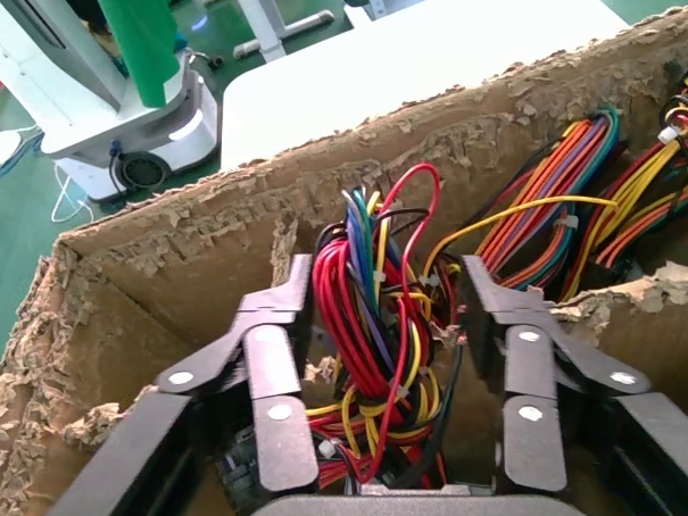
**Question:** In terms of depth, which comes first from the camera: the cardboard box at (210, 233) or the point at (550, 183)? If it isn't there, say "missing".
**Answer:** point at (550, 183)

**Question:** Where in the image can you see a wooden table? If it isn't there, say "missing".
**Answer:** missing

